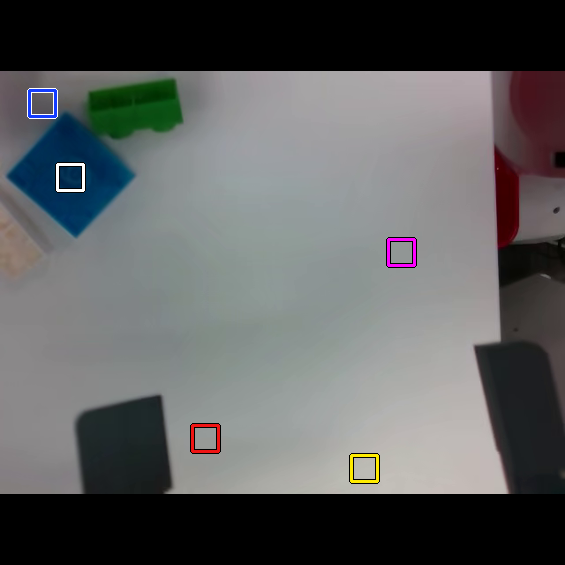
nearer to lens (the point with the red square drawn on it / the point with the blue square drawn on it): the point with the blue square drawn on it
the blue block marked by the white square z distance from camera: 8 inches
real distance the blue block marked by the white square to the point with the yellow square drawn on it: 7 inches
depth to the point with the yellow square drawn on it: 10 inches
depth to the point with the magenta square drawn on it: 9 inches
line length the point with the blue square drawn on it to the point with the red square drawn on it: 6 inches
